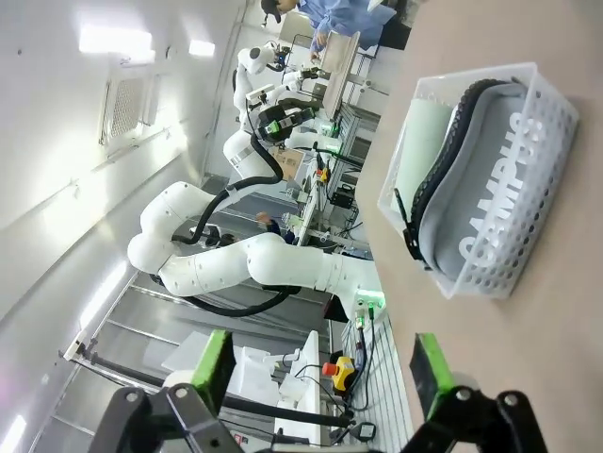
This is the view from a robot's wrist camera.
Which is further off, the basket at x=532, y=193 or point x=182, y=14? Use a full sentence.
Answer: From the camera's viewpoint, the farther of the basket at x=532, y=193 and point x=182, y=14 is point x=182, y=14.
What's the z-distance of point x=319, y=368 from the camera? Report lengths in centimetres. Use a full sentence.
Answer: In this image, the depth of point x=319, y=368 is roughly 105 centimeters.
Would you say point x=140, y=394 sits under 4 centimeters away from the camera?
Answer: nope
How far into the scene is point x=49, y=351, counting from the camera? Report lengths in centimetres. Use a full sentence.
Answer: Along the camera's viewing axis, point x=49, y=351 is 218 centimeters out.
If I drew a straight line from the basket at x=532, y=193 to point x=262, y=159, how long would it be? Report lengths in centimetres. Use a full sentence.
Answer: From the basket at x=532, y=193 to point x=262, y=159 it is 76 centimeters.
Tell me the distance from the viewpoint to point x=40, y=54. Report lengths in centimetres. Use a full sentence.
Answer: From the viewpoint of this photo, point x=40, y=54 is 133 centimeters away.
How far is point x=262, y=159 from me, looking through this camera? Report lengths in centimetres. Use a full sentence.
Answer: Measured from the camera, point x=262, y=159 is 92 centimeters away.
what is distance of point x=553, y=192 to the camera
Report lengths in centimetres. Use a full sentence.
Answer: Point x=553, y=192 is at a depth of 25 centimeters.
